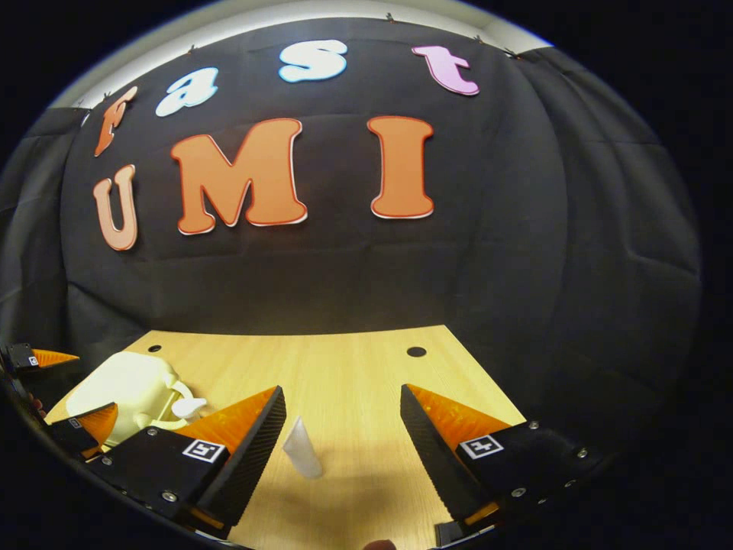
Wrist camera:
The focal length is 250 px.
How much distance separates the camera from the spot at (380,256)?
[a] 57.3 inches
[b] 12.1 inches
[c] 124.4 inches
[d] 26.4 inches
d

how about the spot at (298,223), is it farther than 10 inches from the camera
[a] No
[b] Yes
b

How far back from the spot at (255,438) is the spot at (381,143) along the optical axis?
[a] 26.3 inches
[b] 18.3 inches
b

How far does the spot at (175,294) lie from the point of view of this shot?
[a] 24.6 inches
[b] 37.1 inches
[c] 16.3 inches
a

Which has the larger distance to the camera, the spot at (395,395) or the spot at (331,254)?
[a] the spot at (395,395)
[b] the spot at (331,254)
b

In the actual world, the spot at (255,438) is how far from the spot at (380,256)?
[a] 3.9 inches
[b] 7.2 inches
[c] 24.2 inches
[d] 13.2 inches
c

